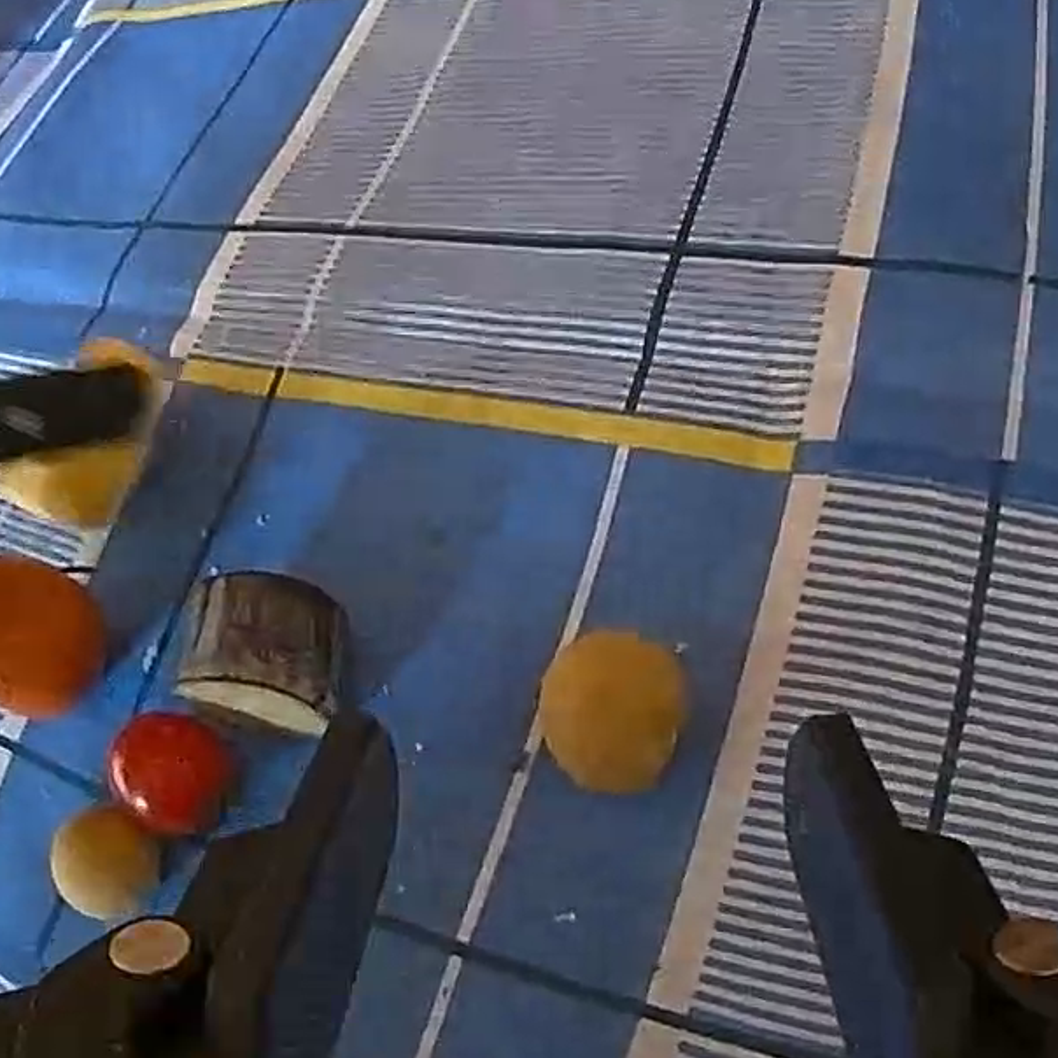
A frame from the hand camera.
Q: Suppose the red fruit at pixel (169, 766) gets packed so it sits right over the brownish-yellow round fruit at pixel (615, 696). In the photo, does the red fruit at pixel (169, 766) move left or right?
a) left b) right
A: b
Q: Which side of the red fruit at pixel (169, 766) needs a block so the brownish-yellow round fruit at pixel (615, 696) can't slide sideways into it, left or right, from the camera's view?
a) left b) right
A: b
